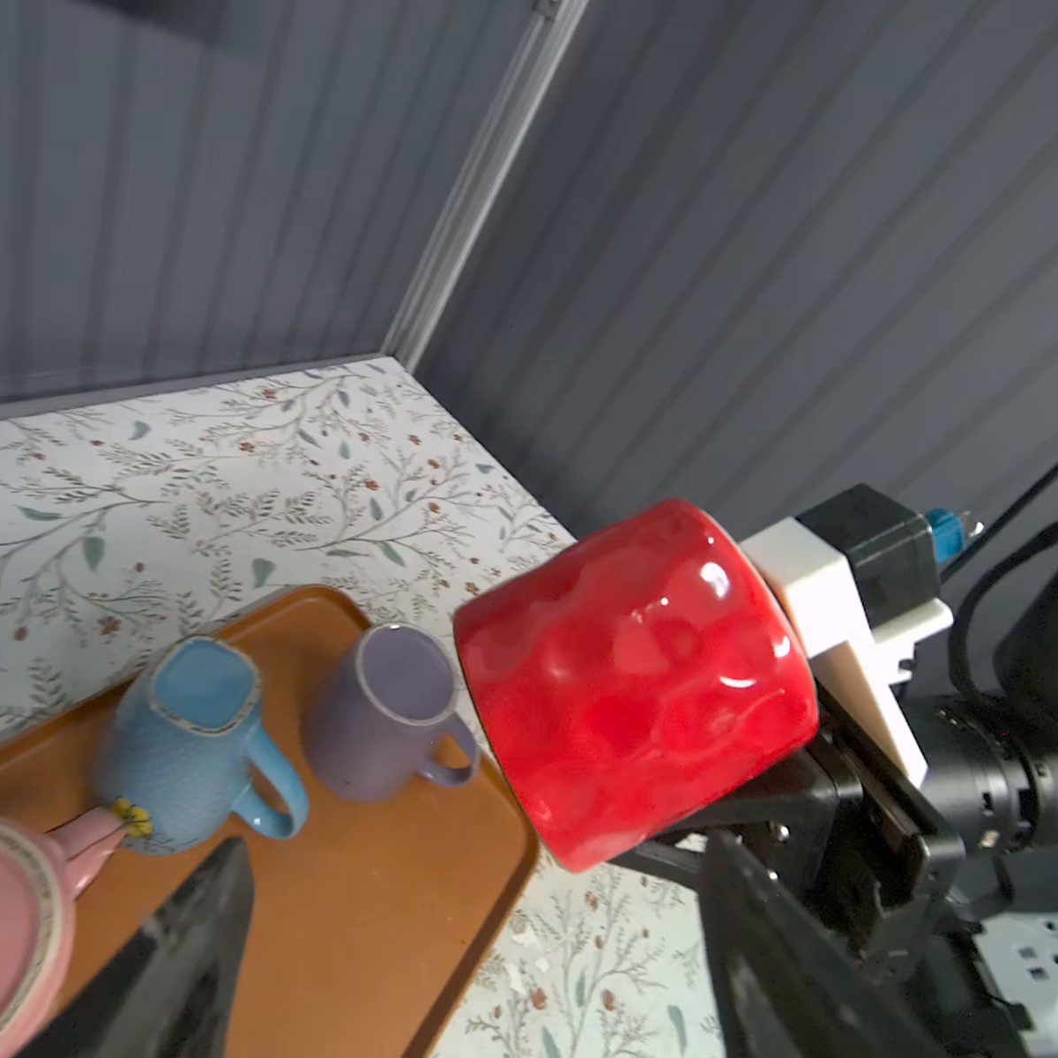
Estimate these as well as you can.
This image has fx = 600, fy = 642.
> If the red mug at [635, 666] and the purple mug at [382, 714] traded places, would the purple mug at [382, 714] end up to the right or left of the red mug at [635, 666]?
right
> If every pixel's x is replaced by image width minus x, does the red mug at [635, 666] then sit to the left or right of the purple mug at [382, 714]?
left
